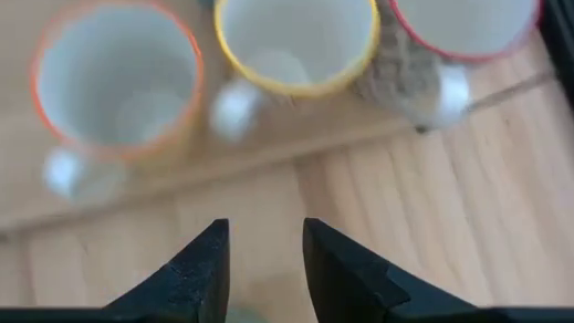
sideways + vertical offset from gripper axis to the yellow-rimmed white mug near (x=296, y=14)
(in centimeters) 2.4 cm right, 6.8 cm up
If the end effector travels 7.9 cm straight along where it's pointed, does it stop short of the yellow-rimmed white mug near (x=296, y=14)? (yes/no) yes
